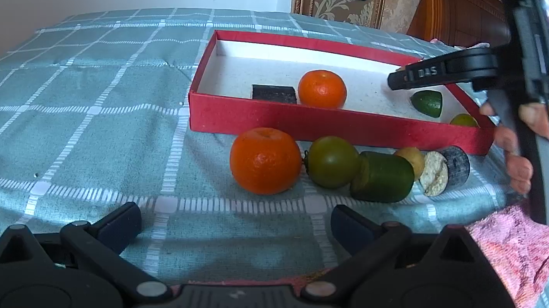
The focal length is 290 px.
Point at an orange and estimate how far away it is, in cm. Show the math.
Pixel: (264, 156)
Edges: (229, 161), (301, 161)
Size in pixels = 301 - 229 = 72 px
Physical size ≈ 4.3 cm
Depth = focal length × physical size / size in pixels = 290 × 4.3 / 72 = 17.3 cm
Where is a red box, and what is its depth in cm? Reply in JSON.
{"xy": [236, 60], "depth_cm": 36.0}
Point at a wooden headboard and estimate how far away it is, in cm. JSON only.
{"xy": [456, 11], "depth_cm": 99.0}
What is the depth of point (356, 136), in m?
0.218
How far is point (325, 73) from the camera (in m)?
0.254
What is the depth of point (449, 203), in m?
0.169
